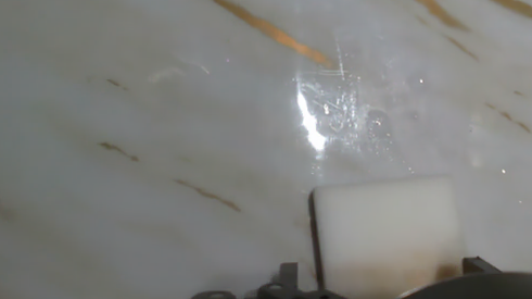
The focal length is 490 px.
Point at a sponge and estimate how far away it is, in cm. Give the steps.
Position in the image: (390, 238)
Edges: (319, 249), (461, 237)
Span in the image = sqrt((461 - 319)^2 + (249 - 237)^2) = 143 px
Actual span ≈ 6.7 cm
Distance = focal length * actual span / span in the image = 490 * 6.7 / 143 = 23.0 cm
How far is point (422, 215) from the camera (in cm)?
23.4
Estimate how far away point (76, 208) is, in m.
0.259
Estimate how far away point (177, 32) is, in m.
0.269
